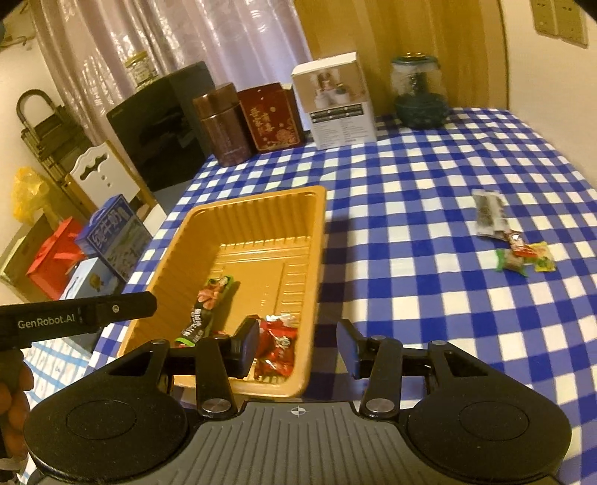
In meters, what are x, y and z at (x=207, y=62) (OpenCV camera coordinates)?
(-0.515, -1.116, 1.238)

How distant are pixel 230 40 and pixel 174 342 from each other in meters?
1.536

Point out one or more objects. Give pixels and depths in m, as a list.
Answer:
- dark flat sachet (489, 216): 0.289 m
- red packet (278, 349): 0.248 m
- blue checked tablecloth (410, 224): 0.350 m

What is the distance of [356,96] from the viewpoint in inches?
18.44

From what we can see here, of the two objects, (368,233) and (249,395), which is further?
(368,233)

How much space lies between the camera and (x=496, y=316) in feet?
0.740

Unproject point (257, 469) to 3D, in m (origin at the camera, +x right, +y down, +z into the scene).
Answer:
(-0.007, 0.037, 0.039)

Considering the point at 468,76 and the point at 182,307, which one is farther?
the point at 468,76

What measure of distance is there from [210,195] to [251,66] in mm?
1139

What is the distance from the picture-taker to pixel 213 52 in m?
1.179

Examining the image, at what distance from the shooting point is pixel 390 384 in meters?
0.065

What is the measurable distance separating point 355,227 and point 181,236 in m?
0.246

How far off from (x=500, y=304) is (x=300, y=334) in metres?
0.210

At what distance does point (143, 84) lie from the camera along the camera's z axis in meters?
0.719

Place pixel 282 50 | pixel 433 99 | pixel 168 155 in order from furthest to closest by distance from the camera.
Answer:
1. pixel 282 50
2. pixel 168 155
3. pixel 433 99

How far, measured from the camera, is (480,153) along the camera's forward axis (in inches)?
16.02

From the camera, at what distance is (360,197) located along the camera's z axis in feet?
1.379

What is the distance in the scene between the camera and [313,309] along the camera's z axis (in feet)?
0.764
